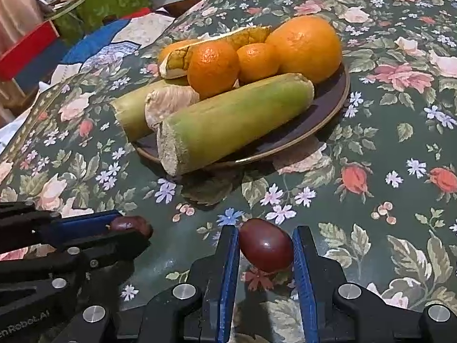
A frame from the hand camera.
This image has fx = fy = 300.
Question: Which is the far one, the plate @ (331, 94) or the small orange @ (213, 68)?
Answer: the plate

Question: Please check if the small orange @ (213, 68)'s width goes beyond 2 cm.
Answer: yes

